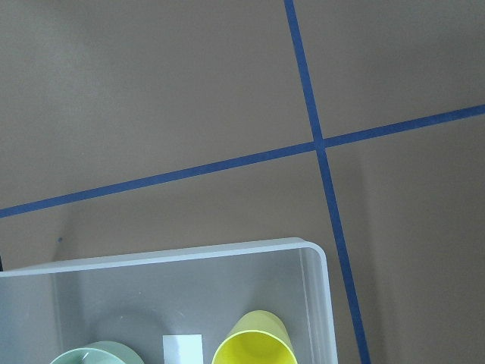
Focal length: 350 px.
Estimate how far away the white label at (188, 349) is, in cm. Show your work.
Real size ~ 4.5 cm
Edge pixels: (163, 349), (202, 349)
Apparent size = 202 - 163 = 39 px
Depth = focal length * real size / apparent size = 350 * 4.5 / 39 = 40.4 cm
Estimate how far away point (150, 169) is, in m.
0.404
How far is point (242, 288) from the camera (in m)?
0.389
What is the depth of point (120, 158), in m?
0.408
